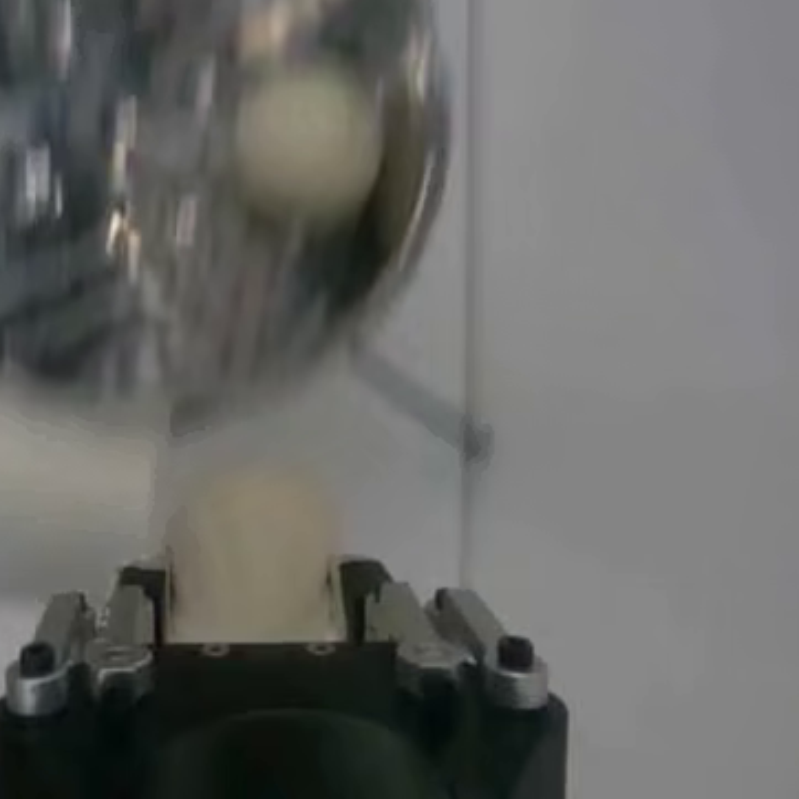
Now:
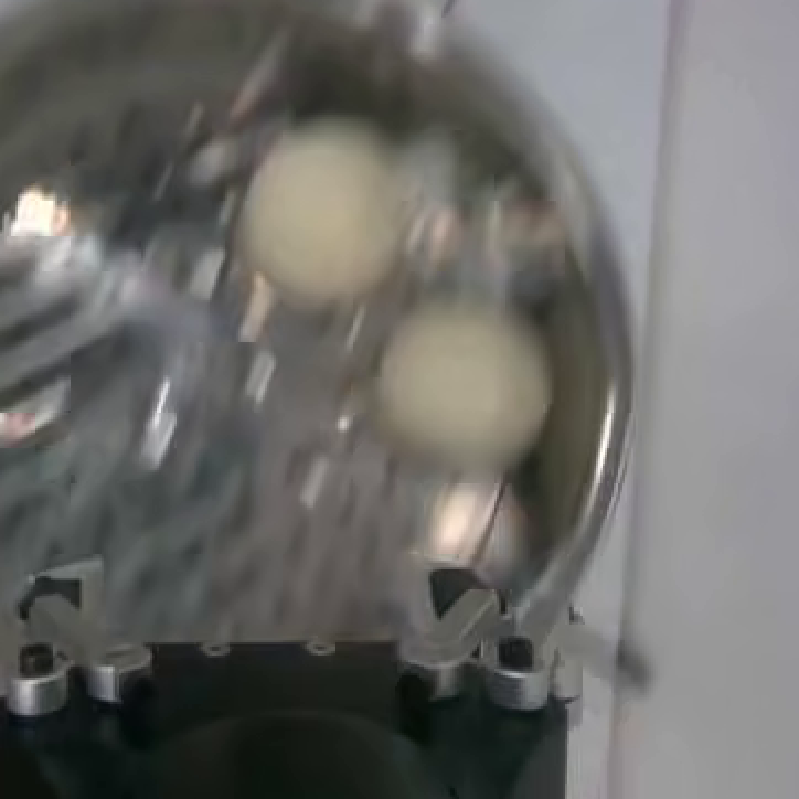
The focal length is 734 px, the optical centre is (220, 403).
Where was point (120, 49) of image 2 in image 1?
out of view
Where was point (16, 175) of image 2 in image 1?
out of view
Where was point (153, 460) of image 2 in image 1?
[29, 203]
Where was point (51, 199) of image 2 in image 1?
out of view
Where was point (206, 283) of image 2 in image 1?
[67, 45]
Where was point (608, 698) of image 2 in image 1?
[456, 481]
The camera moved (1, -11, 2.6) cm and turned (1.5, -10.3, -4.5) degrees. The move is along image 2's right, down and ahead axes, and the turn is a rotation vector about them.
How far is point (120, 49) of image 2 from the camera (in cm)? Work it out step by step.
Same point in image 1: out of view, so can't triangulate
Depth by eye ≈ 31.9 cm
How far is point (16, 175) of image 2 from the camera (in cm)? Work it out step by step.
Same point in image 1: out of view, so can't triangulate
Depth by eye ≈ 32.3 cm
